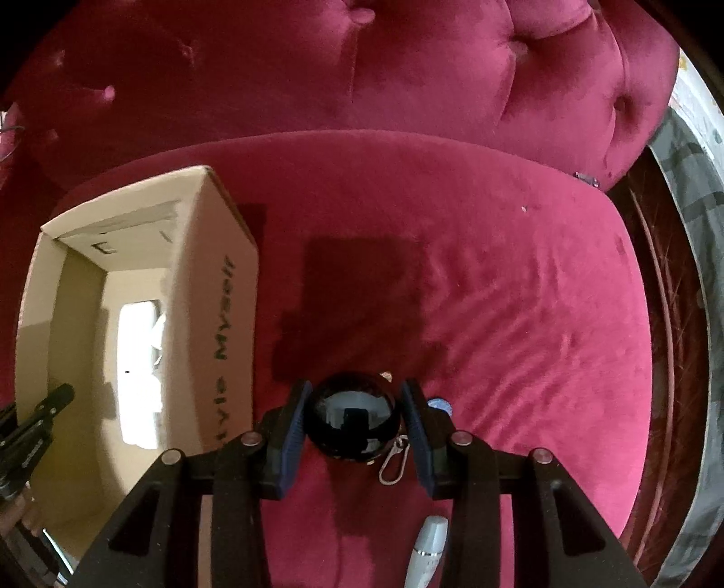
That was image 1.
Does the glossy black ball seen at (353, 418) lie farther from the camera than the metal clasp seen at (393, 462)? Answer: No
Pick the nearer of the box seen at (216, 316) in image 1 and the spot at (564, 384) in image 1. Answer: The box seen at (216, 316) in image 1
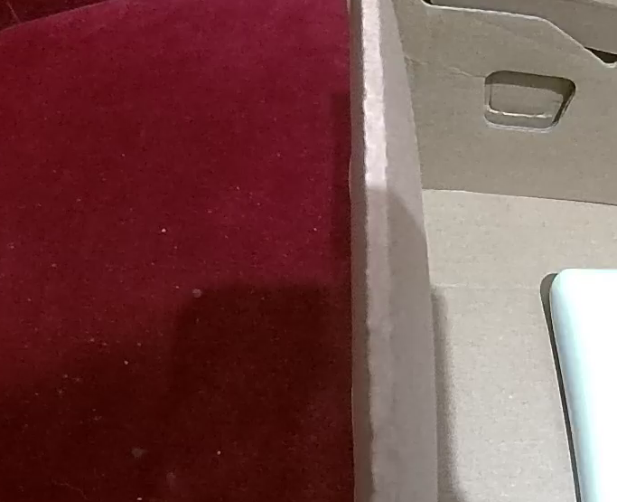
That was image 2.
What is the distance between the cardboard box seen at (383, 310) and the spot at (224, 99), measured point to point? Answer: 21.9 centimeters
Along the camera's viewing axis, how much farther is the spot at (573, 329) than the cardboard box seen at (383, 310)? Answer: 9.7 centimeters
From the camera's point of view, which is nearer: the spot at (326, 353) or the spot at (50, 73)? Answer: The spot at (326, 353)
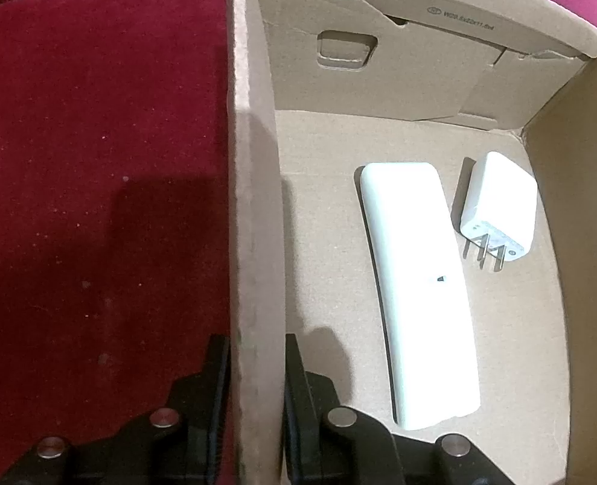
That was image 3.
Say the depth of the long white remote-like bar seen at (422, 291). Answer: 16.8 centimeters
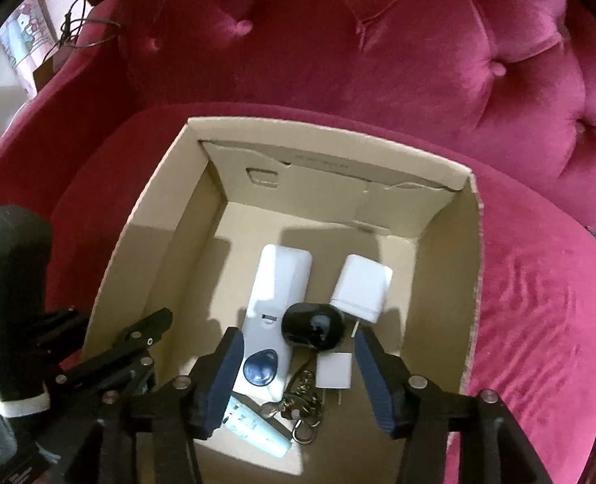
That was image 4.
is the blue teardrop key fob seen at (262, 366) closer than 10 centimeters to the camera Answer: No
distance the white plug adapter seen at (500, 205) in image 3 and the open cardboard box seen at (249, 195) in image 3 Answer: 16.4 centimeters
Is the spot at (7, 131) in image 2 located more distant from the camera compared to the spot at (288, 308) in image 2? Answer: Yes
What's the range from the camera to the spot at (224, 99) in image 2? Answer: 26.6 centimeters
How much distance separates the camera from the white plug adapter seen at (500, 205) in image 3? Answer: 18.1 centimeters
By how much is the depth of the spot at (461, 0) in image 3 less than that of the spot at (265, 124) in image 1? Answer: 14.1 centimeters
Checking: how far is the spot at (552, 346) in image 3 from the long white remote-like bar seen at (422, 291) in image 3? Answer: 11.5 centimeters
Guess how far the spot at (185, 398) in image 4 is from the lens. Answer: 6.4 centimeters
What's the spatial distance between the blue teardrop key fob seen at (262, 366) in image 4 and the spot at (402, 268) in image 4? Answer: 15.6 centimeters
